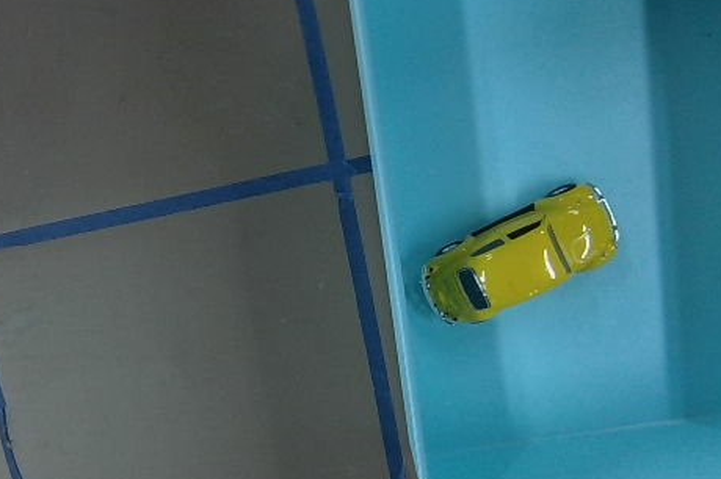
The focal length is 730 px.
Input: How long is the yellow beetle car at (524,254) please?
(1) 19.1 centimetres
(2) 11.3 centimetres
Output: 2
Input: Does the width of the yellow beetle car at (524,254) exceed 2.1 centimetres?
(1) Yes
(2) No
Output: 1
